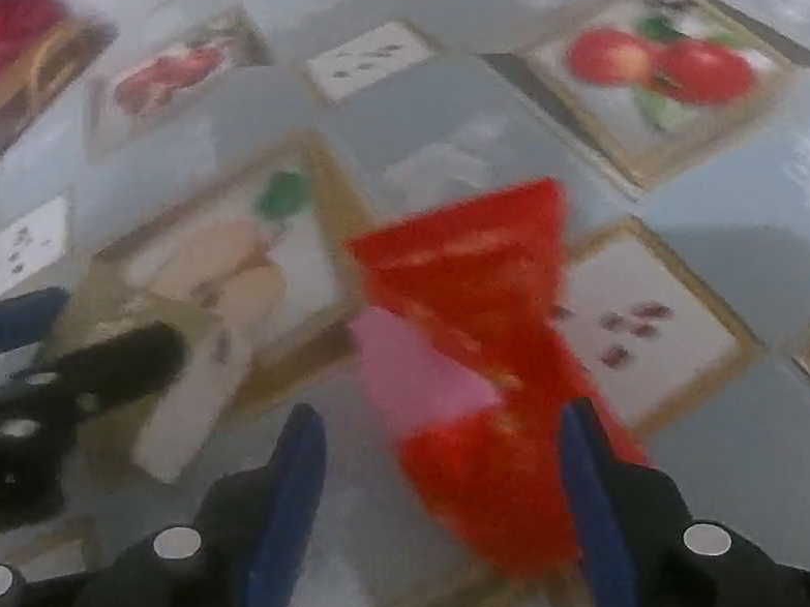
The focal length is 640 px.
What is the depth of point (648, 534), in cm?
7.9
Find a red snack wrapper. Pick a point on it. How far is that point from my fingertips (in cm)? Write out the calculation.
Where the fingertips would meet: at (439, 453), depth: about 12.9 cm
Red snack wrapper: at (476, 274), depth: about 14.9 cm
Ahead = object depth - fingertip depth = 14.9 - 12.9 = 2.0 cm
Right of the fingertips: about 0.9 cm
Down from the fingertips: about -3.7 cm
Distance = sqrt(ahead^2 + right^2 + down^2) = sqrt(2.0^2 + 0.9^2 + (-3.7)^2) = 4.3 cm
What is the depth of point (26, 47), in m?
0.980
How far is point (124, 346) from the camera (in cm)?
15.1
